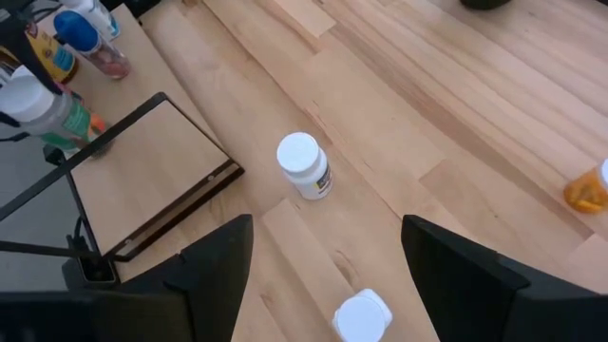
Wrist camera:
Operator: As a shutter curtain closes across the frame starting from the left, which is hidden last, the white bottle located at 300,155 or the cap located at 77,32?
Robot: the white bottle
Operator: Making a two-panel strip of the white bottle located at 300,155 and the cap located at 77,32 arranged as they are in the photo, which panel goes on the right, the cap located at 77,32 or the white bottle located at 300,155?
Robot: the white bottle
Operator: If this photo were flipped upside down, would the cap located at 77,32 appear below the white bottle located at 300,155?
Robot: yes
